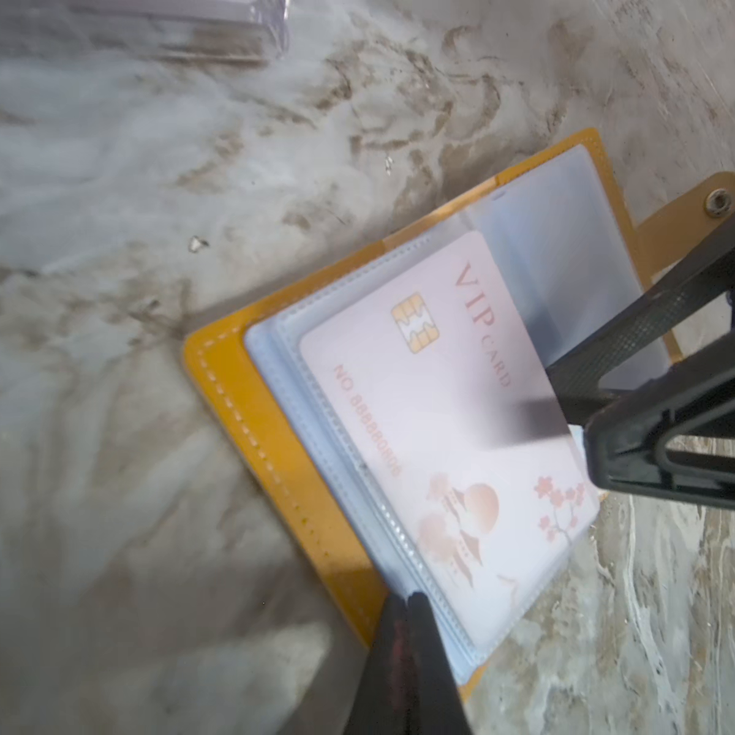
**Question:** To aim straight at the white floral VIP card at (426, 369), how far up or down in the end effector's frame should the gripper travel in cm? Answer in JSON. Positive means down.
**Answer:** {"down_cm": -4.7}

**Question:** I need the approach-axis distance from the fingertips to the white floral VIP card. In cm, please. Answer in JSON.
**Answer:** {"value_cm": 2.9}

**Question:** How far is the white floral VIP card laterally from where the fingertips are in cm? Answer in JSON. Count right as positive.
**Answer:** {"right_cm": 0.6}

